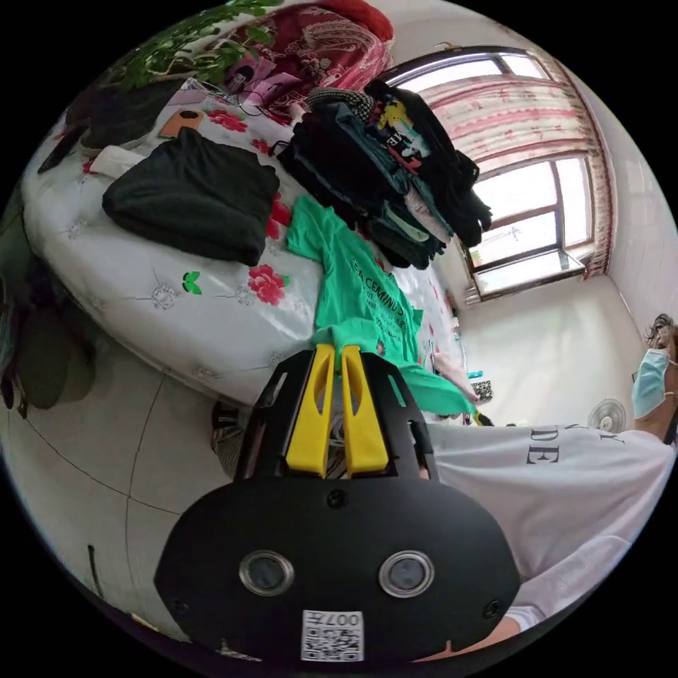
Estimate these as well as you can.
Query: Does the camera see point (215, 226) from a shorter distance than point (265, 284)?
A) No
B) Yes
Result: B) Yes
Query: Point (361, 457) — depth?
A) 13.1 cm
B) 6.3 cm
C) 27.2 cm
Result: B) 6.3 cm
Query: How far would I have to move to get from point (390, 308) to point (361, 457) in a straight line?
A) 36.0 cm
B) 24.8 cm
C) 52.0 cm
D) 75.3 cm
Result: D) 75.3 cm
